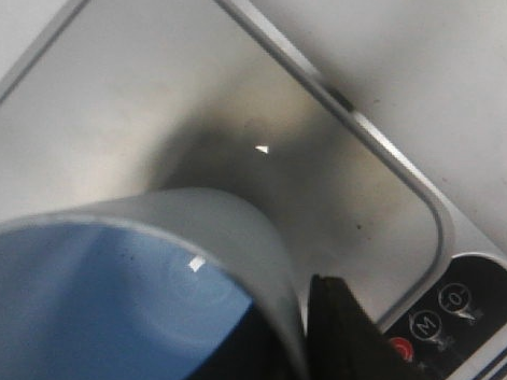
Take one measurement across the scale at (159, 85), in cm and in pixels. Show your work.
True span ≈ 16.5 cm
Edges: (7, 74), (486, 237)
Span in the image = √((486 - 7)² + (237 - 74)²) = 506 px
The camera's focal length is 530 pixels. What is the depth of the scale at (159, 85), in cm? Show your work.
Depth = focal length · true span / span in the image = 530 · 16.5 / 506 = 17.3 cm
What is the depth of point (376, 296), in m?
0.173
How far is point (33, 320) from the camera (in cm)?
12.8
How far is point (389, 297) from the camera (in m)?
0.174
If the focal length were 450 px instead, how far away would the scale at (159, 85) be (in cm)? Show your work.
Depth = focal length · true span / span in the image = 450 · 16.5 / 506 = 14.7 cm
